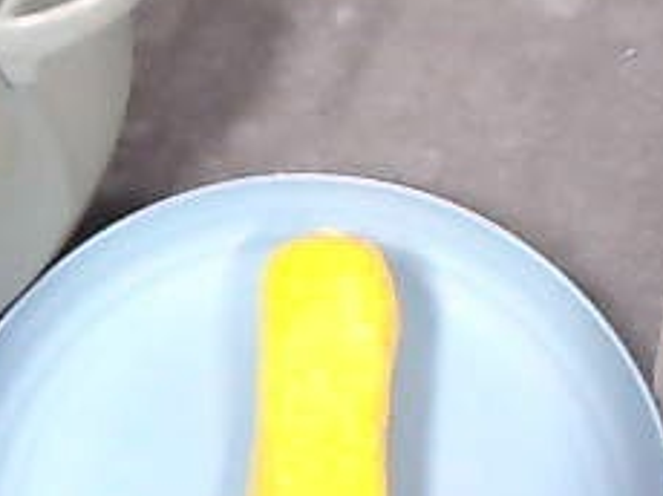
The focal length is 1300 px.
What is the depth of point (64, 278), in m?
0.388
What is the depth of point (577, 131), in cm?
42.2
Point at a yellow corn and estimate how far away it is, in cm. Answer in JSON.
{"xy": [330, 304], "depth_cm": 35.2}
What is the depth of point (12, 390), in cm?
37.8
